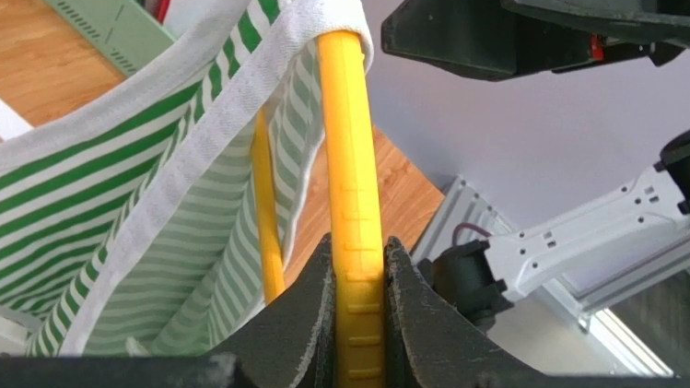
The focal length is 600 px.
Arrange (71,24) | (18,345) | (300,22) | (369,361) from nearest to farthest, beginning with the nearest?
1. (369,361)
2. (300,22)
3. (18,345)
4. (71,24)

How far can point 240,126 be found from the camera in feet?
0.517

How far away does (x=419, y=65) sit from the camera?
867 mm

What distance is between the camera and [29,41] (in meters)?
0.632

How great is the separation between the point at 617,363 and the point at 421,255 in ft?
1.296

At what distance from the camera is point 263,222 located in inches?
7.30

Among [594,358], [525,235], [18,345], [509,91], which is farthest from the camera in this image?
[594,358]

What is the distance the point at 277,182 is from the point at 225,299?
2.70 inches

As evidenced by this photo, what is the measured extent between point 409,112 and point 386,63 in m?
0.085

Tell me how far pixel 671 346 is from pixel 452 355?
120.24 inches

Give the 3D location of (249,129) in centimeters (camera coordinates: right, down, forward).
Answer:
(-2.8, -1.9, 17.6)

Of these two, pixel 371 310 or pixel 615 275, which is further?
pixel 615 275

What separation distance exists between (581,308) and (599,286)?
0.148 feet

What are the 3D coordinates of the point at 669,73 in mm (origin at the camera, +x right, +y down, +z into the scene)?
(415, -154, 742)

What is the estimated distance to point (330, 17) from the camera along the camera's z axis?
0.439 feet

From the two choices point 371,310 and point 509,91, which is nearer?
point 371,310

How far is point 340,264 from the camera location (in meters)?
0.117

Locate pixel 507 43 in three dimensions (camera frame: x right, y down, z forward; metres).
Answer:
(0.073, -0.067, 0.263)

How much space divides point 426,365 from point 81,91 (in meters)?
0.646

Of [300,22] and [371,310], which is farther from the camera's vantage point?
[300,22]

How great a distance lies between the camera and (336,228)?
120 millimetres

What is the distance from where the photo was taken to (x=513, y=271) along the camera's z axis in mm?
602

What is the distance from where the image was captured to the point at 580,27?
7.90 inches
